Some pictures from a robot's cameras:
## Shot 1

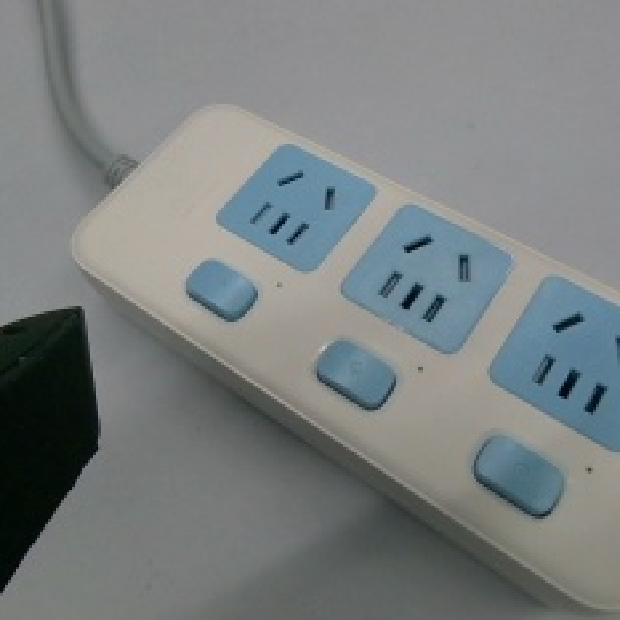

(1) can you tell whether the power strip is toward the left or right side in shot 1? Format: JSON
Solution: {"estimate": "right"}
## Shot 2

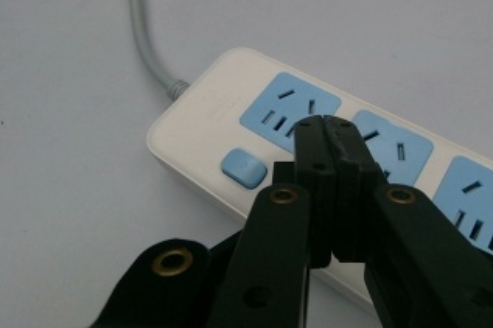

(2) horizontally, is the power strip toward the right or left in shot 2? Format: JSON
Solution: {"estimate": "right"}
